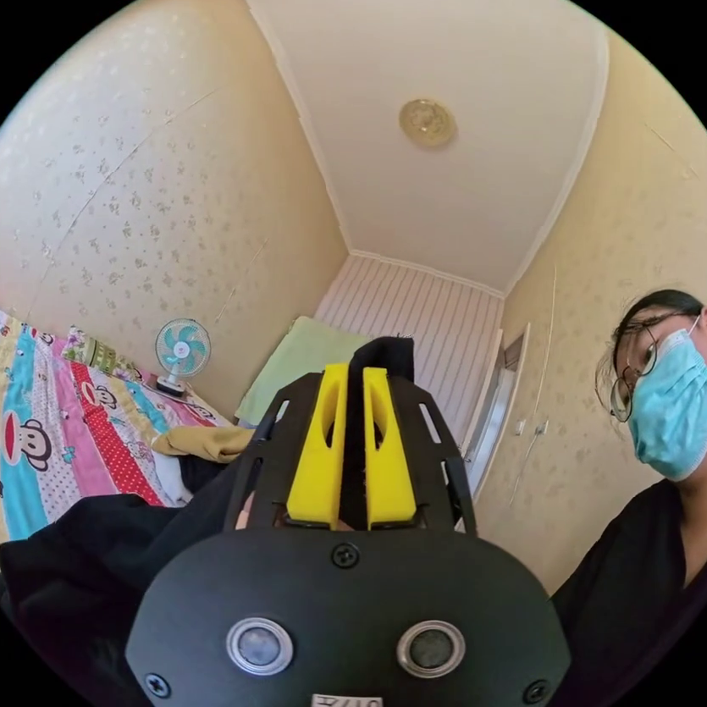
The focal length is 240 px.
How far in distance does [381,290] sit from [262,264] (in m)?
1.468

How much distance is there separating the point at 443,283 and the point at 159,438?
3062 mm

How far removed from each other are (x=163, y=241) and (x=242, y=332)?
3.527ft

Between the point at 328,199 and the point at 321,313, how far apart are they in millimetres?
1417

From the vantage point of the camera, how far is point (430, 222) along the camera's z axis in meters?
2.348

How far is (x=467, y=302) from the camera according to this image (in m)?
2.643

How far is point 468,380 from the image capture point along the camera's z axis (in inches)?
89.02

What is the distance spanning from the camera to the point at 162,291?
1.327m

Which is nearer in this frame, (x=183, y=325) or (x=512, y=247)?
(x=183, y=325)

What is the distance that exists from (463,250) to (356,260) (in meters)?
1.435

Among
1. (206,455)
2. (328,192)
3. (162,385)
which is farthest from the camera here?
(328,192)

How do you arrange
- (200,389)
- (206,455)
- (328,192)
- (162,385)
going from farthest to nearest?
(328,192) → (200,389) → (162,385) → (206,455)

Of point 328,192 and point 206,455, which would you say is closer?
point 206,455

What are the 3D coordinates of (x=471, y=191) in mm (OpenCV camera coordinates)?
(1077, -1523, 1785)

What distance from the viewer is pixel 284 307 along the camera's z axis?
2512mm

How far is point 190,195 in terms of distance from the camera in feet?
4.080

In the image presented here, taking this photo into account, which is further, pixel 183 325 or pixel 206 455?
pixel 183 325

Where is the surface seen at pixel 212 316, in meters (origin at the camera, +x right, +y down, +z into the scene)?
(-1.160, -0.319, 1.766)

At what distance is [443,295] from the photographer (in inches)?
108.08

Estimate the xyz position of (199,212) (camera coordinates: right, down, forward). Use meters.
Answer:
(-1.116, -1.037, 1.368)

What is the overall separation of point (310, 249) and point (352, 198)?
0.779 m

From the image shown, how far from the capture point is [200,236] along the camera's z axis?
1.452 metres

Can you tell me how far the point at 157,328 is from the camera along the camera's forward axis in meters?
1.358
